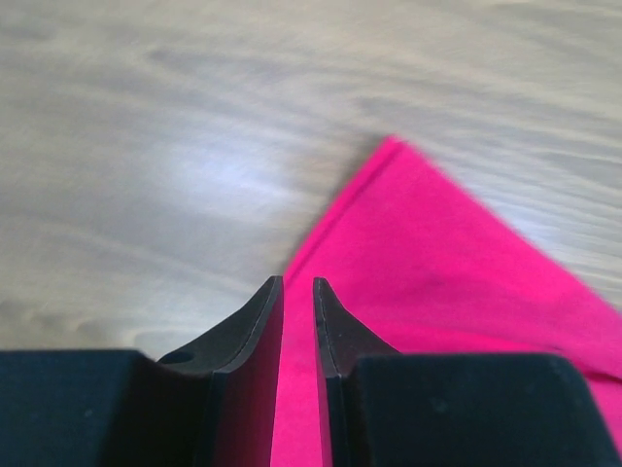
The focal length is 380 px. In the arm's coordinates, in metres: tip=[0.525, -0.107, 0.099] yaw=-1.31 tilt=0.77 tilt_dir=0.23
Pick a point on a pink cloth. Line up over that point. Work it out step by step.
Pink cloth: pixel (415, 258)
Spot straight below the gripper: (299, 255)
Error right in the image ≈ 0.068 m
Error up in the image ≈ -0.003 m
Image right, in the arm's axes = (cos(yaw), sin(yaw)) = (cos(-1.31), sin(-1.31)) = (0.258, -0.966)
Image up, in the arm's axes = (-sin(yaw), cos(yaw)) = (0.966, 0.258)
Move = error right × image right + error up × image up = 0.068 × (0.258, -0.966) + (-0.003) × (0.966, 0.258) = (0.015, -0.066) m
Target = tip + move = (0.525, -0.107) + (0.015, -0.066) = (0.540, -0.173) m
Length of the move = √(0.015² + (-0.066)²) = 0.068 m
Lined up to begin with (within 0.02 m)? 0.068 ≥ 0.02, so no
